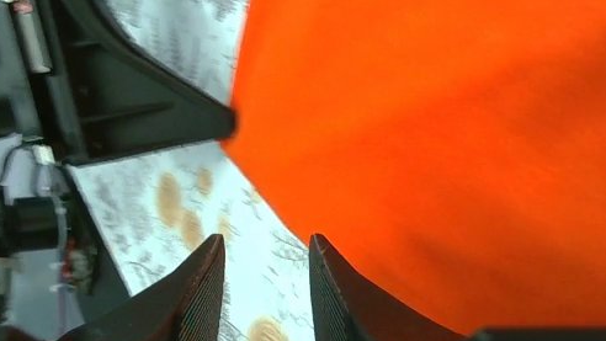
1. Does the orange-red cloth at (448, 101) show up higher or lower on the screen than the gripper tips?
Higher
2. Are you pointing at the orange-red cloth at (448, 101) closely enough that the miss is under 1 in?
Nope
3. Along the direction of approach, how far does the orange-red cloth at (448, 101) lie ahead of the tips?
About 4.0 cm
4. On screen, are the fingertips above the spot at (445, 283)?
Yep
